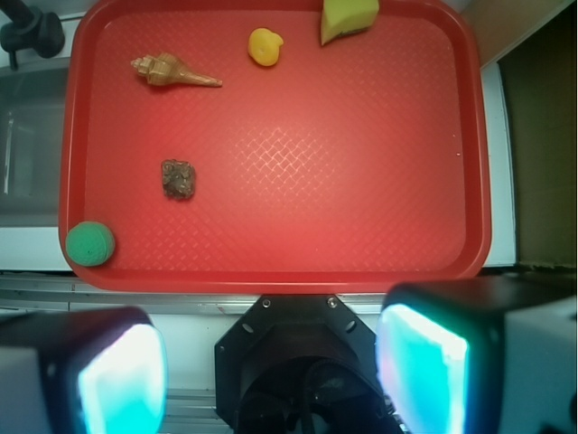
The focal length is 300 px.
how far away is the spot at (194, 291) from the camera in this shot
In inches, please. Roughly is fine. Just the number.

10

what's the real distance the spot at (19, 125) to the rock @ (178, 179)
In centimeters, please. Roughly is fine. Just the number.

20

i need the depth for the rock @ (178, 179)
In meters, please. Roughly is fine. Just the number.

0.26

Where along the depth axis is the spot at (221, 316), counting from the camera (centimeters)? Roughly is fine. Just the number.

28

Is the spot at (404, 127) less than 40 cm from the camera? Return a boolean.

True

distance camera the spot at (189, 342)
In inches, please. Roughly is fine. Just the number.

11

